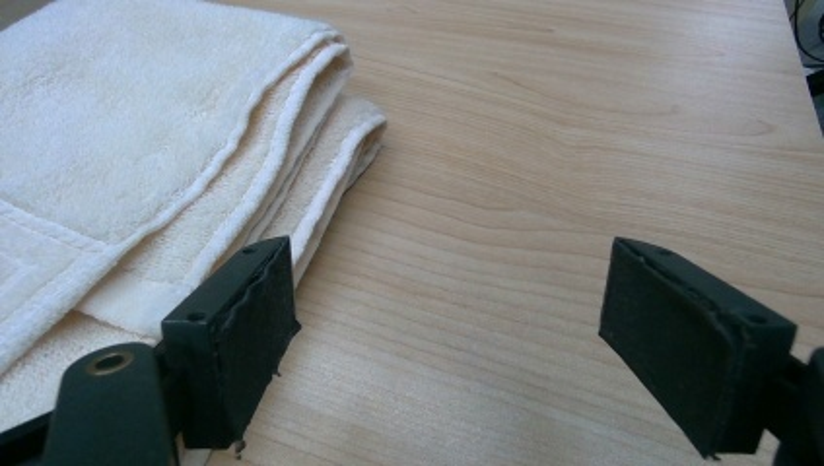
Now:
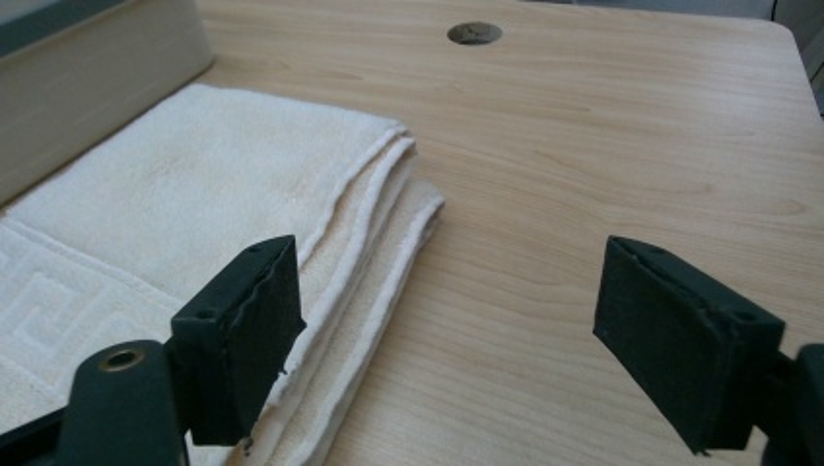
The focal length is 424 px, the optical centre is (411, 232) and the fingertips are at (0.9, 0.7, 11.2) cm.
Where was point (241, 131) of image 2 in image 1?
[144, 35]
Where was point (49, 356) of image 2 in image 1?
out of view
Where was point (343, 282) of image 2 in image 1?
[255, 201]
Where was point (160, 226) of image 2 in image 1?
[33, 140]
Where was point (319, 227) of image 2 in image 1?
[230, 141]
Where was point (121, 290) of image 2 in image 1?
out of view
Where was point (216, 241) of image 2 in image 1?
[105, 158]
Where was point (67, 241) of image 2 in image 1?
out of view
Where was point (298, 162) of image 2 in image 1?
[210, 70]
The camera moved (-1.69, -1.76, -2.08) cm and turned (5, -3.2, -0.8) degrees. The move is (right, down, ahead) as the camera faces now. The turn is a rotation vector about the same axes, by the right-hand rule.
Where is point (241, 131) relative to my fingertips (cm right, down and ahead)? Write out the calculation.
In image 1: (144, 35)
Lens distortion: small
With the camera's turn undone = (144, 35) rotated by (-5, 3.2, 0.8) degrees = (187, 80)
Parallax in x = 187 - 241 = -54 px
Pixels from centre = 187 - 411 = -224 px
Depth = (focal length * move right - pixels from centre * move ahead) / parallax = (424 * (-1.69) - (-224) * (-2.08)) / (-54) = (-716.56 - 465.92) / (-54) = -1182.48 / (-54) = 21.9 cm
Right of the camera = (x - centre x) * depth / focal length = (241 - 411) * 21.9 / 424 = -8.8 cm
Down from the camera = (y - centre y) * depth / focal length = (131 - 232) * 21.9 / 424 = -5.2 cm
From the fingertips = (right, down, depth) - fingertips = (-8.8, -5.2, 21.9) - (0.9, 0.7, 11.2) = (-9.7, -5.9, 10.7) cm
Would the fingertips close on that exact spot? no
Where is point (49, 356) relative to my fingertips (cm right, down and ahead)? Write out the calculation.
In image 1: out of view, so can't triangulate
Depth ~ 15.0 cm
Right of the camera = (x - centre x) * depth / focal length = (49 - 411) * 15.0 / 424 = -12.8 cm
Down from the camera = (y - centre y) * depth / focal length = (356 - 232) * 15.0 / 424 = 4.4 cm
From the fingertips = (right, down, depth) - fingertips = (-12.8, 4.4, 15.0) - (0.9, 0.7, 11.2) = (-13.7, 3.7, 3.8) cm
Would the fingertips close on that exact spot? no
